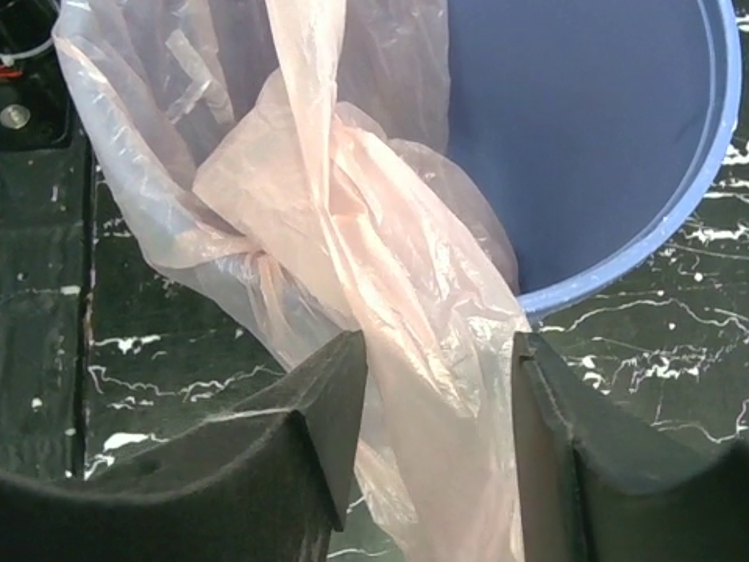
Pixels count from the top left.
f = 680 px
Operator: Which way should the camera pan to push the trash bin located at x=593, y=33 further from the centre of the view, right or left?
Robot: left
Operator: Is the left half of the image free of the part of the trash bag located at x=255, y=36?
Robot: no
